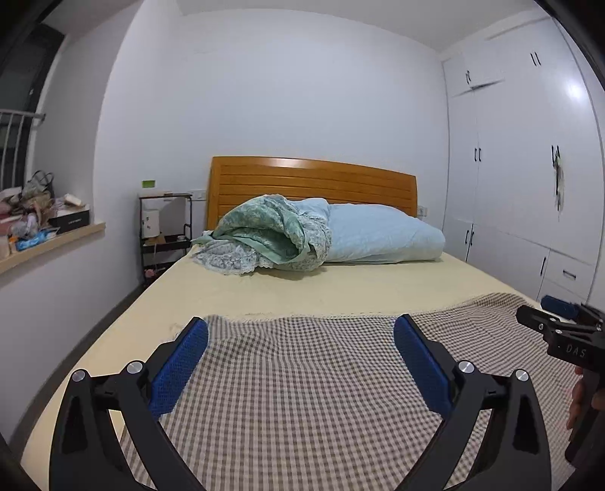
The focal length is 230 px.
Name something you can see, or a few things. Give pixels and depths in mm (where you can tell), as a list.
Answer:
- small shelf (165, 247): 1396 mm
- window ledge (57, 238)

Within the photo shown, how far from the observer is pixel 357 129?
1654 millimetres

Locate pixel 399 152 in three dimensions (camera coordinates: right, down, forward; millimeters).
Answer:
(858, -879, 1753)

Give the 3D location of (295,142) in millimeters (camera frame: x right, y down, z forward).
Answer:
(-32, -841, 1611)

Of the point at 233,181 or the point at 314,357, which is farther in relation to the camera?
the point at 233,181

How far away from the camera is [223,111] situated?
4.768ft

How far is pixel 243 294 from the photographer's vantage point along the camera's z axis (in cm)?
73.1

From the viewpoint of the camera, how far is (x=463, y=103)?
56.89 inches

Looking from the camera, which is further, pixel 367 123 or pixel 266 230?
pixel 367 123

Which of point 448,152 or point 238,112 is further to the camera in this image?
point 448,152

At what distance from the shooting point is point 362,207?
1315 mm

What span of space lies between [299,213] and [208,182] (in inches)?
39.28

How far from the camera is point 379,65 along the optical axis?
1511mm

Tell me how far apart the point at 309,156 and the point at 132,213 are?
1376 mm

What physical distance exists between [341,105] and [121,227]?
73.17 inches

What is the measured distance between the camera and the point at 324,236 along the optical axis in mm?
921

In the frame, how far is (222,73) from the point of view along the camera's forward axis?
4.459 ft

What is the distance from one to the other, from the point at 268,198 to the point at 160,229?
947 millimetres
